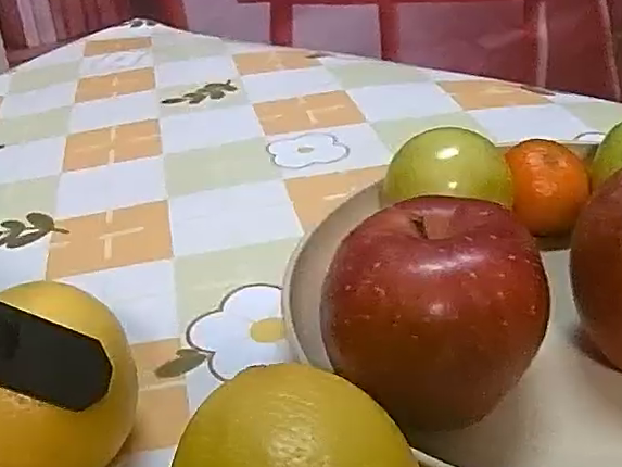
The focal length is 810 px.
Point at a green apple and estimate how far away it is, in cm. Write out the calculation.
Pixel: (449, 161)
Opposite edges: (389, 164), (508, 167)
Span in the image = √((508 - 389)² + (167 - 164)²) = 119 px
True span ≈ 4.2 cm
Depth = focal length · true span / span in the image = 810 · 4.2 / 119 = 28.6 cm
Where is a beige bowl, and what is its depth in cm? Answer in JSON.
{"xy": [588, 440], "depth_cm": 21.8}
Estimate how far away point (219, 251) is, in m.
0.330
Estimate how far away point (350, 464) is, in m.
0.133
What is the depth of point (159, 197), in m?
0.379
